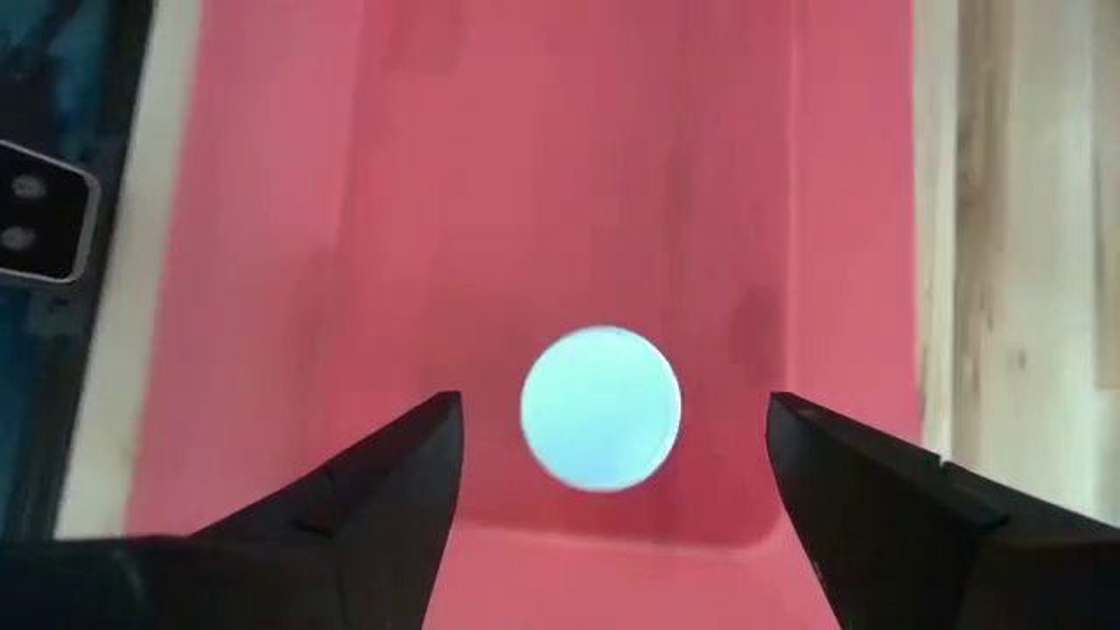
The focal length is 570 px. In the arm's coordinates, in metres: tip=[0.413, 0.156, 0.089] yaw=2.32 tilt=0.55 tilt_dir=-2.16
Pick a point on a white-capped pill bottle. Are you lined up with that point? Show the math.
White-capped pill bottle: at (601, 406)
Going straight down, the gripper lands at: (628, 413)
Error right in the picture ≈ -0.006 m
Error up in the picture ≈ 0.002 m
Picture right, in the arm's axes = (cos(yaw), sin(yaw)) = (cos(2.32), sin(2.32)) = (-0.681, 0.732)
Picture up, in the arm's axes = (-sin(yaw), cos(yaw)) = (-0.732, -0.681)
Move = error right × picture right + error up × picture up = -0.006 × (-0.681, 0.732) + 0.002 × (-0.732, -0.681) = (0.003, -0.006) m
Target = tip + move = (0.413, 0.156) + (0.003, -0.006) = (0.416, 0.150) m
Distance to move = √(0.003² + (-0.006)²) = 0.007 m
Lined up (within 0.02 m)? 0.007 < 0.02, so yes
